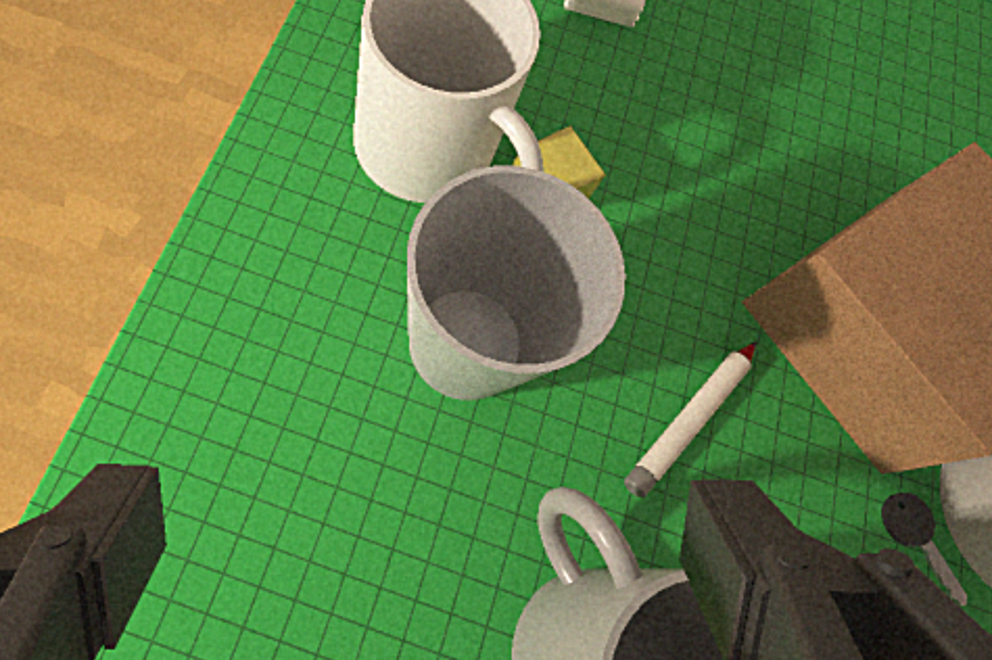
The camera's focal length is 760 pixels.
[request] Is the key at column 919, row 533 beyond where the jaws end up after a 36 cm advance along their pointing direction? (yes/no)
[reply] no
[request] Is the block at column 569, row 161 leftward or rightward of the gripper?
[reply] My answer: right.
[request] lateral delta fingertips to the mug at column 443, row 49
[reply] Roughly 0.7 cm to the right.
[request] hey which is nearer the gripper tips, the cup at column 508, row 280 or the box at column 936, row 316?
[reply] That's the cup.
